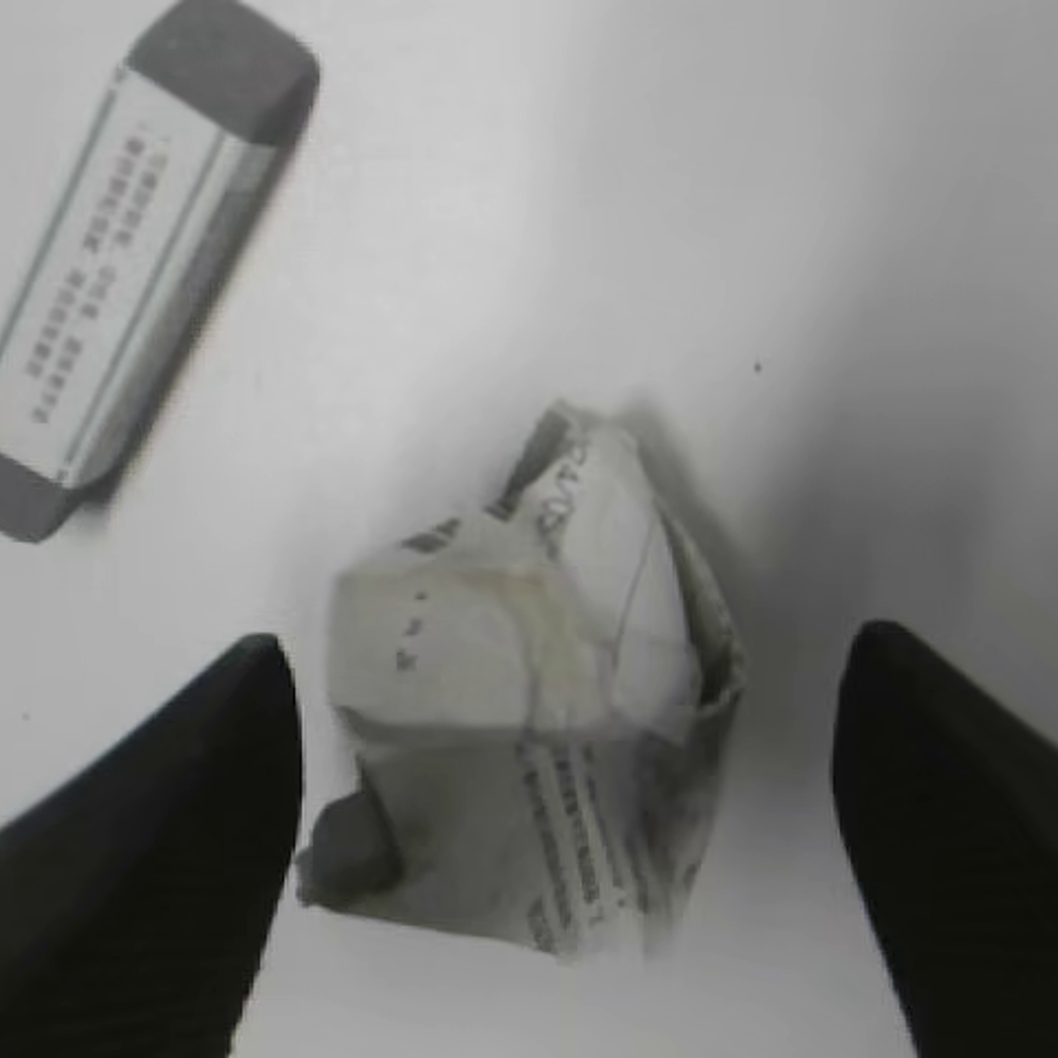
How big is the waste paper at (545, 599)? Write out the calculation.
True span ≈ 6.0 cm
Endpoints: (480, 934), (583, 411)
Span in the image = √((583 - 480)² + (934 - 411)²) = 533 px
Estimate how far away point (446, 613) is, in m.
0.101
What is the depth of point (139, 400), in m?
0.125
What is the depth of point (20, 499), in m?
0.122
